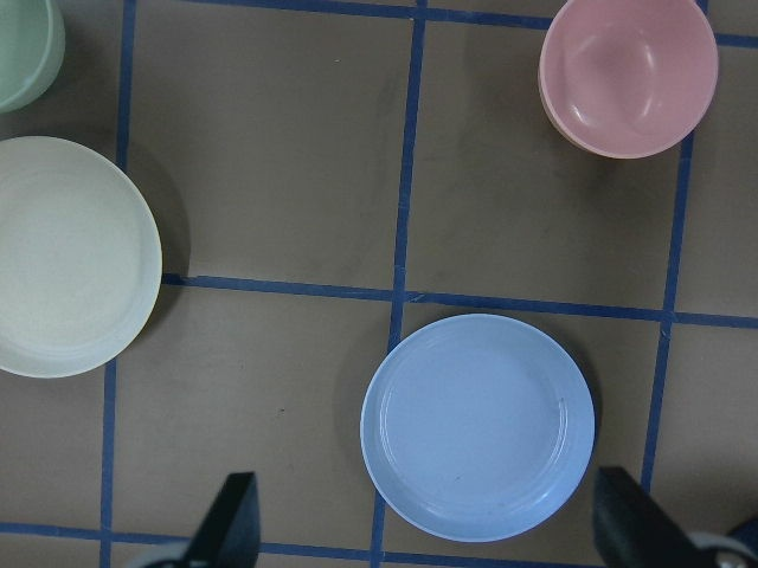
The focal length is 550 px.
- Would the pink plate at <628, 65> mostly fit inside a crop of the image's right half?
= yes
- To bring the pink plate at <628, 65> to the middle of the view, should the image content be dragged right or left?
= left
